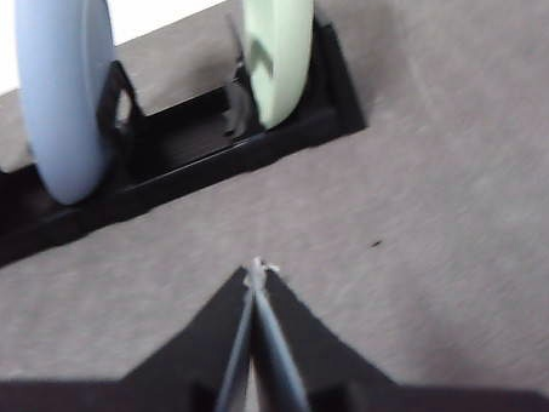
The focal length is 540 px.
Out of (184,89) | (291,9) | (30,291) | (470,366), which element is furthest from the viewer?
(184,89)

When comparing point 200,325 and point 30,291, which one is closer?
point 200,325

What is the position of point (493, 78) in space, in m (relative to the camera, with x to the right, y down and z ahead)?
(0.148, -0.086, 0.369)

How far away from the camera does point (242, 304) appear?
107mm

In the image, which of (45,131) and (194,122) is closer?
(45,131)

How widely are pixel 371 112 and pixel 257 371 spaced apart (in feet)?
0.982

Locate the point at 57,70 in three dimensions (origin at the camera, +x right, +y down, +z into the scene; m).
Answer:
(-0.122, -0.076, 0.302)

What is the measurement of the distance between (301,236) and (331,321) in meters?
0.066

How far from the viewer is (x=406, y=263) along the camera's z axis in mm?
276

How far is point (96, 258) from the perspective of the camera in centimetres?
37.2

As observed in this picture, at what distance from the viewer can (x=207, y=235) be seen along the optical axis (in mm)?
349

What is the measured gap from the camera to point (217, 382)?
8.0 cm

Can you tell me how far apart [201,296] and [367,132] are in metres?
0.159

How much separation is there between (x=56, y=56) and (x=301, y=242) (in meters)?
0.174

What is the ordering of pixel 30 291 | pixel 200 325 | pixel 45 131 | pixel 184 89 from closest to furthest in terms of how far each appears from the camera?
pixel 200 325 → pixel 45 131 → pixel 30 291 → pixel 184 89

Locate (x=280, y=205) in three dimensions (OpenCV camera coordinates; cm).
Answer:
(0.4, 0.0, 34.6)

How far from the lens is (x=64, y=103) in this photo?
12.21 inches

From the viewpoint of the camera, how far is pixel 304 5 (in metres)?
0.295

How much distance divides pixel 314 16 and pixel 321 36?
0.014 meters

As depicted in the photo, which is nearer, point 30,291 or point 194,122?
point 30,291

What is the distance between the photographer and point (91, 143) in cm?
34.7

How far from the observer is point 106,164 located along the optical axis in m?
0.379

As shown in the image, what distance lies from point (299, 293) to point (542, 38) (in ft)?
0.849
